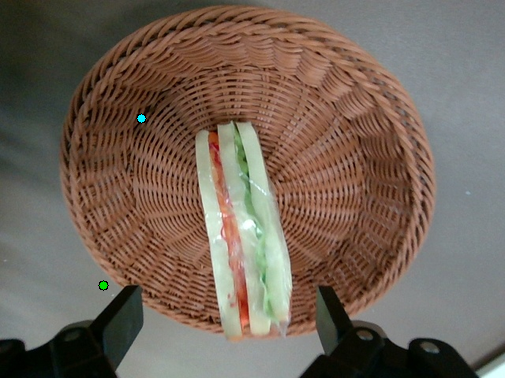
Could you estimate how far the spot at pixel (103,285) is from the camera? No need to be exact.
38 cm
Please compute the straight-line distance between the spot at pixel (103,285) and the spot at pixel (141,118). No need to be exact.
23 cm
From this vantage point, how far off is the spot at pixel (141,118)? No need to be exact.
26 cm
